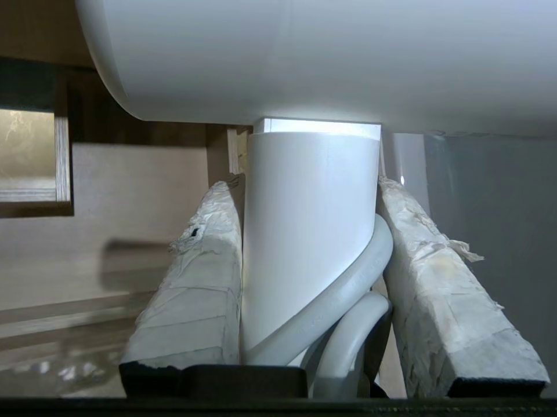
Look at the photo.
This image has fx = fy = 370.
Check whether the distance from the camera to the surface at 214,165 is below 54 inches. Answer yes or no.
Yes.

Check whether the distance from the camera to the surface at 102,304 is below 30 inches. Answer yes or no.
Yes.

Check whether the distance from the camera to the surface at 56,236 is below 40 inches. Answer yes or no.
Yes.

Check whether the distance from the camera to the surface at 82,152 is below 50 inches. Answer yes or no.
Yes.

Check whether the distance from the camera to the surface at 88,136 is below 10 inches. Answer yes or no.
No.

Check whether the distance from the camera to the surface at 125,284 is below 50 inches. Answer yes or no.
Yes.

